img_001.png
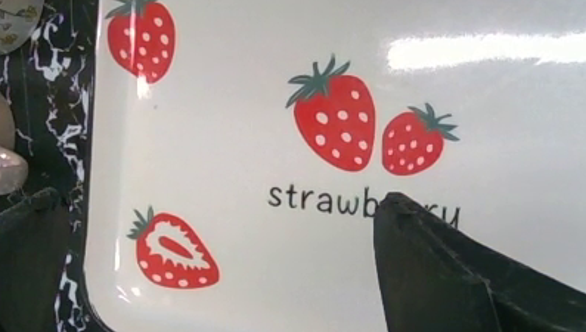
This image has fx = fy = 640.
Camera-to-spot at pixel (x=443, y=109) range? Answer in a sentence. The camera is separated from the spot at pixel (x=443, y=109) by 0.343 m.
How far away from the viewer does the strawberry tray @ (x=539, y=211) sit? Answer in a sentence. From where the picture was taken, the strawberry tray @ (x=539, y=211) is about 0.331 m away.
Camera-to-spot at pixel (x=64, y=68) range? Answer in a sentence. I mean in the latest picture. The range from the camera to the spot at pixel (x=64, y=68) is 0.426 m.
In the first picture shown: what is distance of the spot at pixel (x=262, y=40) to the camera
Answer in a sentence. The distance between the camera and the spot at pixel (x=262, y=40) comes out to 0.374 m.
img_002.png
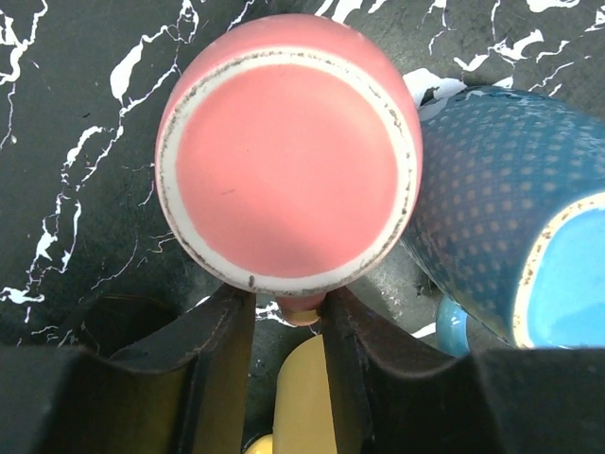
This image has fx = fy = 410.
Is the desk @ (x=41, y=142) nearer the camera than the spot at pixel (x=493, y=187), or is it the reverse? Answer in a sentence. Of the desk @ (x=41, y=142) and the spot at pixel (x=493, y=187), the one in front from the camera's view is the spot at pixel (x=493, y=187).
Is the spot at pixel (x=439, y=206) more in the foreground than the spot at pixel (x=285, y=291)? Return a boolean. False
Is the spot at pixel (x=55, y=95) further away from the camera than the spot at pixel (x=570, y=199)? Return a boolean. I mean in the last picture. True
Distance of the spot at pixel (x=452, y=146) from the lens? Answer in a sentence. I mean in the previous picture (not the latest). From where the picture was taken, the spot at pixel (x=452, y=146) is about 0.343 m away.
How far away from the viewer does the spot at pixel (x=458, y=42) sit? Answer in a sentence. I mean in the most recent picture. The camera is separated from the spot at pixel (x=458, y=42) by 0.172 m.
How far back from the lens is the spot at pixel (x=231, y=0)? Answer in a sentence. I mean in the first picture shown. The spot at pixel (x=231, y=0) sits 0.378 m from the camera.
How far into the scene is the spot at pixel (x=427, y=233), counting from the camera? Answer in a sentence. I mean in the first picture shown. Looking through the camera, the spot at pixel (x=427, y=233) is about 0.113 m away.
